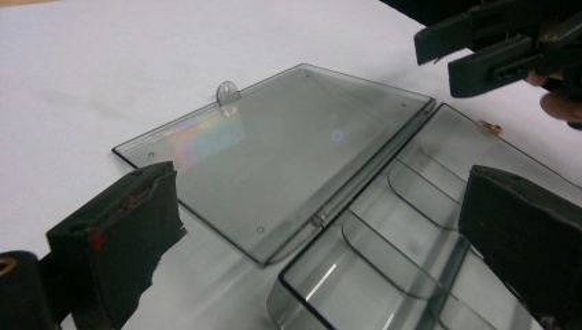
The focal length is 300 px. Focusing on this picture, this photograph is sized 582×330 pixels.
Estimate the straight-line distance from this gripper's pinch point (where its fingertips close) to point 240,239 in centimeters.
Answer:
6.9

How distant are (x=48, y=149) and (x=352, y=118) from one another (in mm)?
211

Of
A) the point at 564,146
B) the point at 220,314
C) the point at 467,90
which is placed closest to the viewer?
the point at 220,314

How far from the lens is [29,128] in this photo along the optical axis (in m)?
0.18

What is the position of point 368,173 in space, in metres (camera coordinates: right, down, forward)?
(0.038, 0.004, 0.148)

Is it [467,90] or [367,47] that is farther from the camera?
[367,47]

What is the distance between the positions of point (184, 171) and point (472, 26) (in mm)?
222

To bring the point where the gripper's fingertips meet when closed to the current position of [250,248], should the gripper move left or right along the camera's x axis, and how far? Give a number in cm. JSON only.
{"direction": "left", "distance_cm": 3.1}

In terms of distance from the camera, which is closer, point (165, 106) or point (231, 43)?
point (165, 106)

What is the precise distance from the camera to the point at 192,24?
0.966 feet

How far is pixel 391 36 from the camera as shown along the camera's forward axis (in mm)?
386

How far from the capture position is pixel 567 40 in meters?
0.15

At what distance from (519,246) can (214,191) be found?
146 millimetres

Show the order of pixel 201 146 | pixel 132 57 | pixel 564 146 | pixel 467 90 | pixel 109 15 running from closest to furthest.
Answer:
pixel 467 90
pixel 201 146
pixel 132 57
pixel 109 15
pixel 564 146

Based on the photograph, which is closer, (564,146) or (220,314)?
(220,314)

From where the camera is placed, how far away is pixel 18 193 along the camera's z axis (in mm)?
151

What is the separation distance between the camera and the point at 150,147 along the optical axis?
18.7cm

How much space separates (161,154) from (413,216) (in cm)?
16.7

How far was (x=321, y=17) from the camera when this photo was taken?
1.235 feet

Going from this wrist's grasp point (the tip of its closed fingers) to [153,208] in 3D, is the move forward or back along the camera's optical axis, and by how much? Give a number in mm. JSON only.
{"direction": "back", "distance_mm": 40}

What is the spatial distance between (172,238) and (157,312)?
0.07 m

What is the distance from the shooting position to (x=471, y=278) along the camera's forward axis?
176mm

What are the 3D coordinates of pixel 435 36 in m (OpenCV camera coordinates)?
(0.105, -0.094, 0.215)

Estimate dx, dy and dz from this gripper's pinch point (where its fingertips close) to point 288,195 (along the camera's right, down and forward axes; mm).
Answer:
(-11, 12, 73)

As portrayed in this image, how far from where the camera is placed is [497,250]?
74 millimetres

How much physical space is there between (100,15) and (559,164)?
0.45m

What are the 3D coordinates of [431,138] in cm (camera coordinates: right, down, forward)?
(12.3, -2.4, 26.0)
